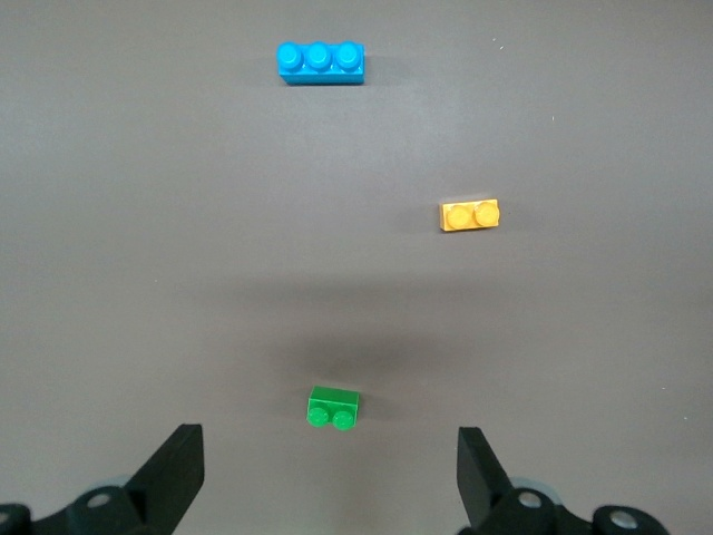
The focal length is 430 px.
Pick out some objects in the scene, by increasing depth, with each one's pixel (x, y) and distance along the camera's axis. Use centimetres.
blue toy brick: [320, 62], 45.7 cm
yellow toy brick: [469, 214], 48.6 cm
green toy brick: [338, 407], 55.2 cm

